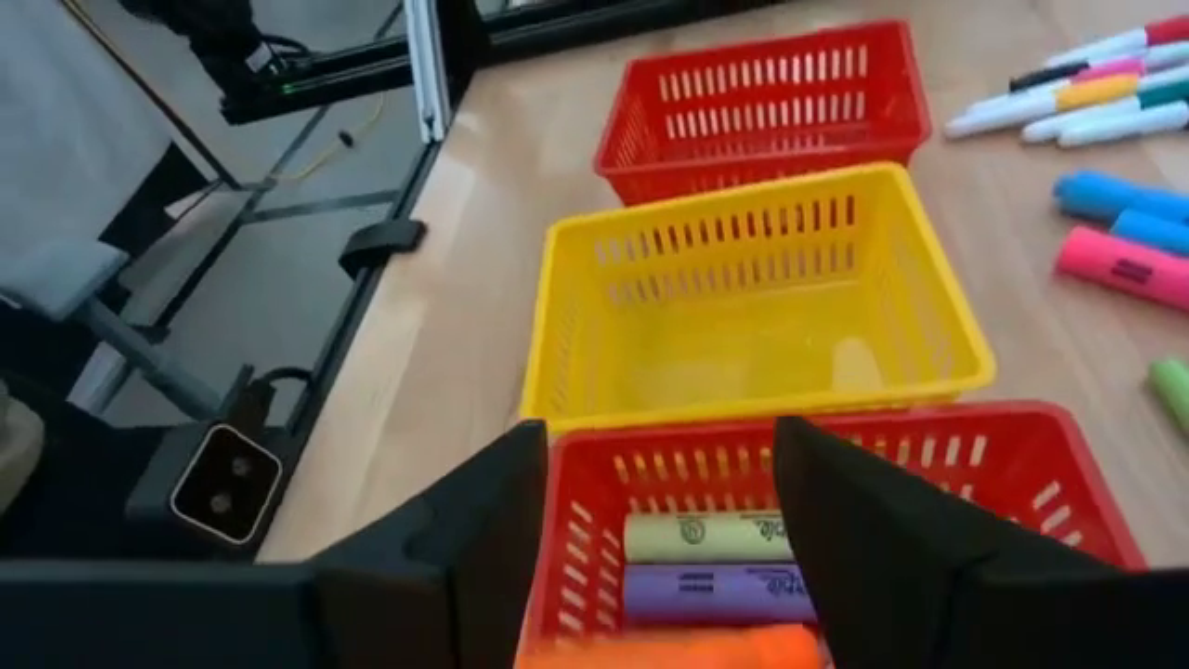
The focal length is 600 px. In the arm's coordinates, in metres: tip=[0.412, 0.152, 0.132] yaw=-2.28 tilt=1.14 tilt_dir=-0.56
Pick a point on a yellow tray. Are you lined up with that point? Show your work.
Yellow tray: at (745, 296)
Spot straight below the gripper: (739, 632)
Offset right in the picture ~ 0.026 m
Offset up in the picture ~ 0.154 m
Picture right, in the arm's axes = (cos(yaw), sin(yaw)) = (cos(-2.28), sin(-2.28)) = (-0.651, -0.759)
Picture up, in the arm's axes = (-sin(yaw), cos(yaw)) = (0.759, -0.651)
Move = offset right * picture right + offset up * picture up = 0.026 * (-0.651, -0.759) + 0.154 * (0.759, -0.651) = (0.100, -0.120) m
Goal = tip + move = (0.412, 0.152) + (0.100, -0.120) = (0.512, 0.032) m
Distance to move = sqrt(0.100**2 + (-0.120)**2) = 0.156 m
Lined up (within 0.02 m)? 0.156 >= 0.02, so no
